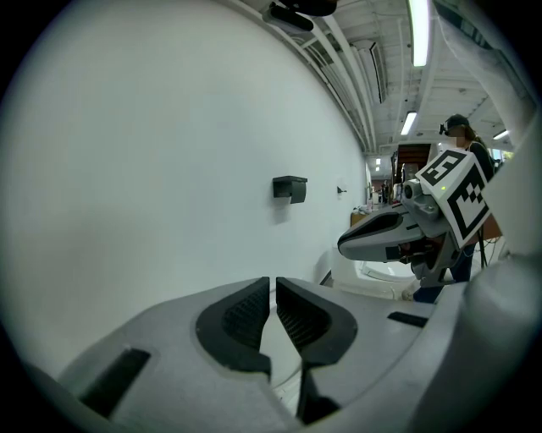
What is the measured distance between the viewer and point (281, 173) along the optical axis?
26.24 inches

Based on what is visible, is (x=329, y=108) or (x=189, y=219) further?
(x=329, y=108)

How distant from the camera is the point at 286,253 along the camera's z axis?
747 mm

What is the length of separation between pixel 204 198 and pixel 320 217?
934mm

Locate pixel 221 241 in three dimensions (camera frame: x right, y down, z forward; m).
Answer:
(-0.177, 0.098, 0.457)

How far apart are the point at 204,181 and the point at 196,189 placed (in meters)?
0.040

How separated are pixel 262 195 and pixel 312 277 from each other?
90.5 centimetres

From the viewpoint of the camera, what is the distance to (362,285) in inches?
31.18

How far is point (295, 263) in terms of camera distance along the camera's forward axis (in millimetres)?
834

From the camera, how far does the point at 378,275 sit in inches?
27.71

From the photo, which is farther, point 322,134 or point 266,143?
point 322,134

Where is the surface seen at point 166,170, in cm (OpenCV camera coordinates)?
(-30.6, -13.5, 31.1)

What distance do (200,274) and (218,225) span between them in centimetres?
19.0

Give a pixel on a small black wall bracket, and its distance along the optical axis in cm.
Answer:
(291, 188), 57.3 cm

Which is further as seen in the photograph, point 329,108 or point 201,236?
point 329,108

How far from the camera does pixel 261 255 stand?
1.982ft

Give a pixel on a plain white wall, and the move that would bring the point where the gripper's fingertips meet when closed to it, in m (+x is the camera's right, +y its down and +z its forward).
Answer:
(168, 168), offset (-0.308, -0.194, 0.206)

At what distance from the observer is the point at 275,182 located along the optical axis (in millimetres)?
611

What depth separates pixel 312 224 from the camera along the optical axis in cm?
96.4
